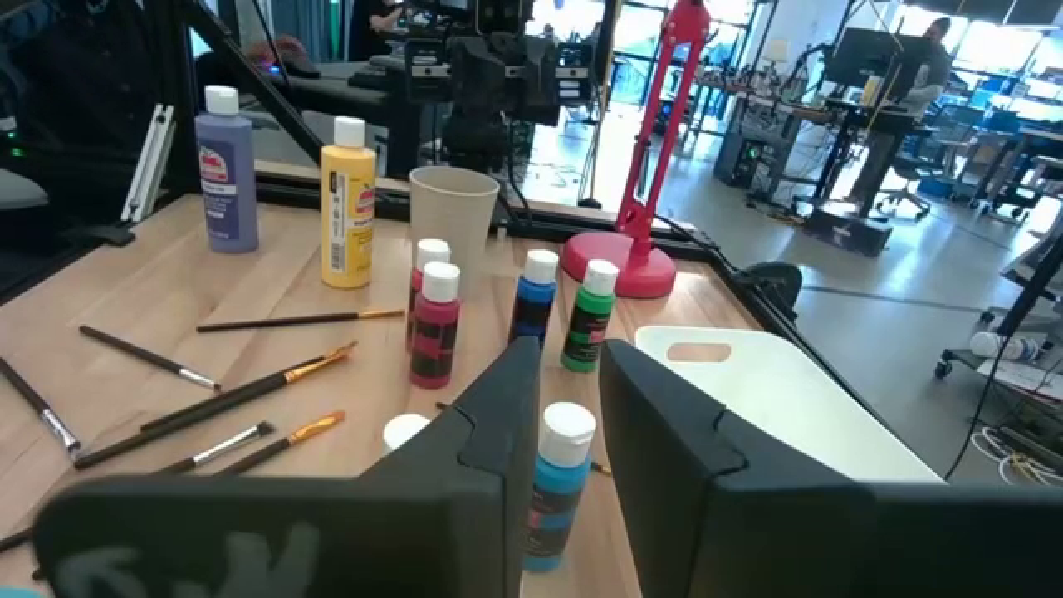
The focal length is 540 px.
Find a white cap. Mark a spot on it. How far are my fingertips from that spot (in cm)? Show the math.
Where the fingertips would meet: at (579, 394), depth ≈ 10.9 cm
White cap: at (570, 424), depth ≈ 26.6 cm
Forward = object depth − fingertip depth = 26.6 − 10.9 = 15.7 cm
Right of the fingertips ≈ 1.1 cm
Down from the fingertips ≈ 4.2 cm
Total distance = √(forward² + right² + down²) = √(15.7² + 1.1² + 4.2²) = 16.3 cm
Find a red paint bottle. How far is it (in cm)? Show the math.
Pixel: (437, 306)
Edges: (415, 324), (456, 327)
Size in the image = √((456 − 415)² + (327 − 324)²) = 41 px
True size ≈ 3.1 cm
Depth = focal length × true size / size in the image = 540 × 3.1 / 41 = 40.8 cm
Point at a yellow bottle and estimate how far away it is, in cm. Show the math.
Pixel: (349, 158)
Edges: (347, 118), (347, 288)
Size in the image = 288 − 118 = 170 px
True size ≈ 16.3 cm
Depth = focal length × true size / size in the image = 540 × 16.3 / 170 = 51.8 cm
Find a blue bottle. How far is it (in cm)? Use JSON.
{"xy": [562, 464], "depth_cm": 26.8}
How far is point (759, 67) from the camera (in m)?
4.988
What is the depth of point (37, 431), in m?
0.327
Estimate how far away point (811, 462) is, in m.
0.062
